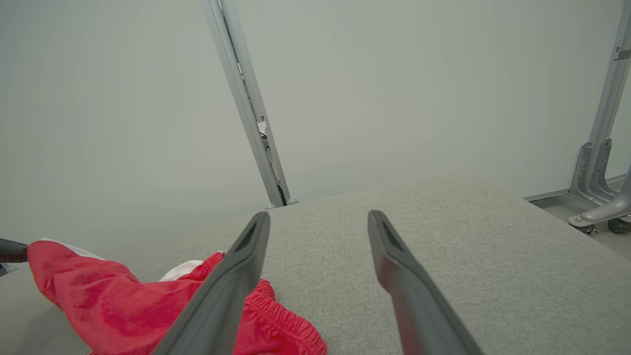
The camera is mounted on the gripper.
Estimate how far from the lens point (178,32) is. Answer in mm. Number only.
560

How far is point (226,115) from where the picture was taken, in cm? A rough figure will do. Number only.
64

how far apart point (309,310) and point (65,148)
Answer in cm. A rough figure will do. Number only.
81

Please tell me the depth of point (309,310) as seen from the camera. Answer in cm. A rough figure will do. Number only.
24

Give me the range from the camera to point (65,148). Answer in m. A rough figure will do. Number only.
0.63

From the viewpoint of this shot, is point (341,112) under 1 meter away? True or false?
true

